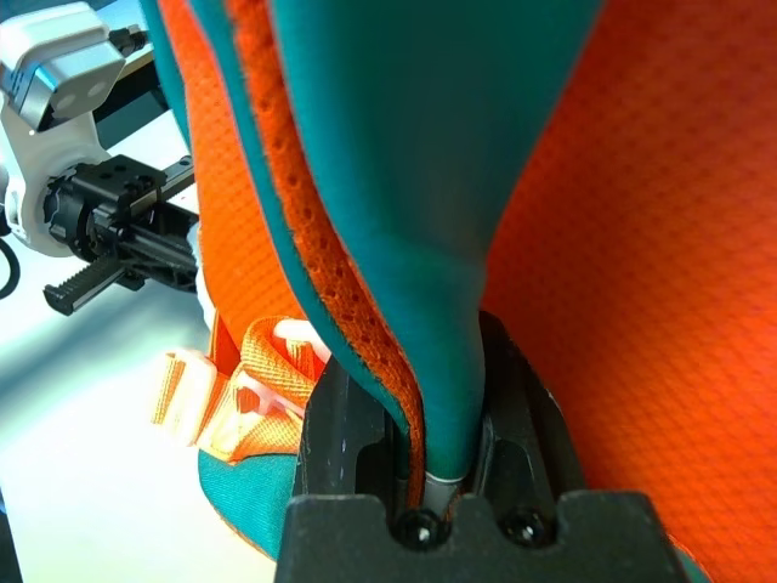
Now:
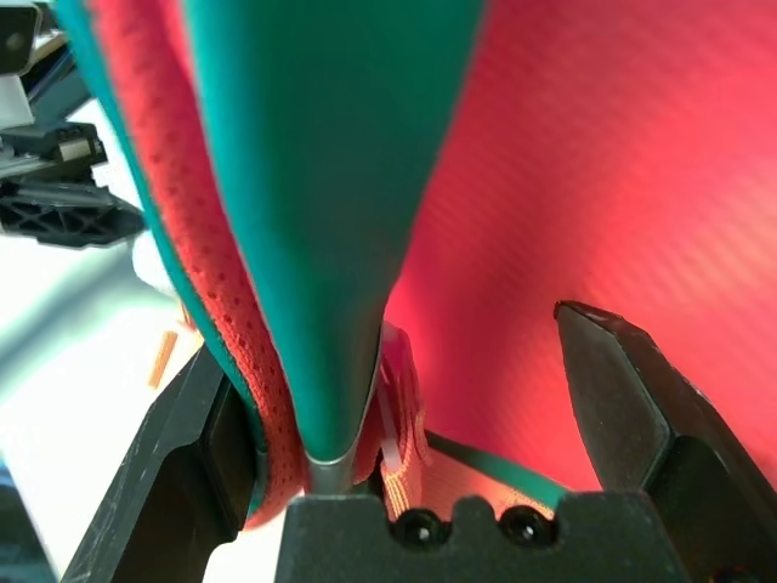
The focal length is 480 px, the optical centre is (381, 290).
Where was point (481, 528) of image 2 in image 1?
on the gripper
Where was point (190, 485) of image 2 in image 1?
on the gripper
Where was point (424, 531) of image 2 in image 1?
on the gripper
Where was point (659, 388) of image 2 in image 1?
on the gripper
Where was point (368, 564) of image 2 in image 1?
on the gripper
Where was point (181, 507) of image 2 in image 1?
on the gripper
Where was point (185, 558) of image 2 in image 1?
on the gripper
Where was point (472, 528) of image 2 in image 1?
on the gripper
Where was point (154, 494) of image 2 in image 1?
on the gripper
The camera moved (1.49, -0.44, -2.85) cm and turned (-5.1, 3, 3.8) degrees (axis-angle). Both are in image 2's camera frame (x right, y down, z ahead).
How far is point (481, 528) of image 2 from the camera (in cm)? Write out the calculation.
In image 1: it moves with the camera, so can't triangulate
Estimated depth: about 5.9 cm
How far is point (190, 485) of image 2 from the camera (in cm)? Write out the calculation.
In image 1: it moves with the camera, so can't triangulate
Estimated depth: about 7.6 cm
